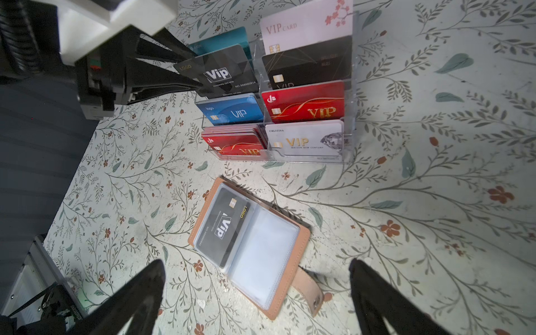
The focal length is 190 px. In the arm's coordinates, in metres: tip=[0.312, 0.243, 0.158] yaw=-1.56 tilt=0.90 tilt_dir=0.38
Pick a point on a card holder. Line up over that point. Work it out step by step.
Card holder: at (261, 254)
Going straight down, the gripper lands at: (308, 251)
Gap right in the picture ≈ -0.057 m
Gap up in the picture ≈ -0.003 m
Picture right, in the arm's axes = (cos(yaw), sin(yaw)) = (cos(-1.56), sin(-1.56)) = (0.011, -1.000)
Picture up, in the arm's axes = (-sin(yaw), cos(yaw)) = (1.000, 0.011)
Move = gap right × picture right + gap up × picture up = -0.057 × (0.011, -1.000) + (-0.003) × (1.000, 0.011) = (-0.004, 0.057) m
Target = tip + move = (0.312, 0.243) + (-0.004, 0.057) = (0.308, 0.300) m
Distance to move = √((-0.004)² + 0.057²) = 0.057 m
Lined up before moving (within 0.02 m)? 0.057 ≥ 0.02, so no
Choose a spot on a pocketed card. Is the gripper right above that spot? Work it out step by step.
Pocketed card: at (225, 226)
Going straight down, the gripper lands at: (308, 251)
Gap right in the picture ≈ -0.109 m
Gap up in the picture ≈ 0.028 m
Picture right, in the arm's axes = (cos(yaw), sin(yaw)) = (cos(-1.56), sin(-1.56)) = (0.011, -1.000)
Picture up, in the arm's axes = (-sin(yaw), cos(yaw)) = (1.000, 0.011)
Move = gap right × picture right + gap up × picture up = -0.109 × (0.011, -1.000) + 0.028 × (1.000, 0.011) = (0.027, 0.109) m
Target = tip + move = (0.312, 0.243) + (0.027, 0.109) = (0.339, 0.352) m
Distance to move = √(0.027² + 0.109²) = 0.112 m
Lined up (within 0.02 m)? 0.112 ≥ 0.02, so no
